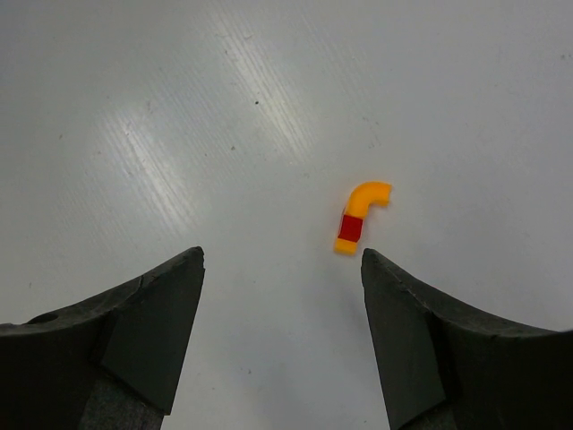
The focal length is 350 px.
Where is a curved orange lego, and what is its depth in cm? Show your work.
Position in the image: (371, 193)
Edges: (335, 250), (380, 183)
Size in the image = sqrt((380 - 335)^2 + (250 - 183)^2) = 81 px
True size: about 6.4 cm
Depth = focal length * true size / size in the image = 350 * 6.4 / 81 = 27.7 cm
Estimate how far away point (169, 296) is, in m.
0.110
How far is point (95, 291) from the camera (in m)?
0.288
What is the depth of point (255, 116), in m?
0.285
